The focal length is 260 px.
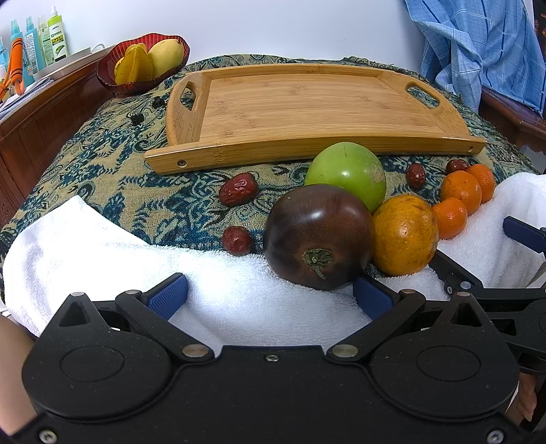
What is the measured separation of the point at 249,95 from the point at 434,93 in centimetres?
27.4

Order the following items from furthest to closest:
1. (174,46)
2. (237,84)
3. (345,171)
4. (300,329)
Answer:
(174,46)
(237,84)
(345,171)
(300,329)

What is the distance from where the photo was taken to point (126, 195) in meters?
0.20

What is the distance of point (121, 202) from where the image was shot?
199 millimetres

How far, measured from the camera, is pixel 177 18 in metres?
0.53

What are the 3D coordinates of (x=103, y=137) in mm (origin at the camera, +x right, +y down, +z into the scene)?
(-237, -108, 288)

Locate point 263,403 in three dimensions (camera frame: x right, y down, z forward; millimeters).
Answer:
(-2, 40, 43)

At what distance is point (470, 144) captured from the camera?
229mm

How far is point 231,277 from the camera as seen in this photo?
0.15 m

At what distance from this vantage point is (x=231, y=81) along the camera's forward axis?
14.42 inches

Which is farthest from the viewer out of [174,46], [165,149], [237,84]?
[174,46]

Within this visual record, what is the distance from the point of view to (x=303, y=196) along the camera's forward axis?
0.13 meters

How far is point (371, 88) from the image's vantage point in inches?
13.95

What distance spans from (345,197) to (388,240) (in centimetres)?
4.0

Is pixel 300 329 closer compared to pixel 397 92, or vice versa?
pixel 300 329

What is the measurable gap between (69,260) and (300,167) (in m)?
0.21

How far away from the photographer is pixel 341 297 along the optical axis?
14.1cm

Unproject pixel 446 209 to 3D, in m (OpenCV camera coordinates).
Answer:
(0.134, -0.004, 0.163)

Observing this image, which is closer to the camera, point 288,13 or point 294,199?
point 294,199

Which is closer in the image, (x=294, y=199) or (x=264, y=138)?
(x=294, y=199)

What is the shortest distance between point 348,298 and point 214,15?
77.1 centimetres

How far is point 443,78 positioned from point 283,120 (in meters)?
0.68

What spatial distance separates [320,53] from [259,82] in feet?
1.52
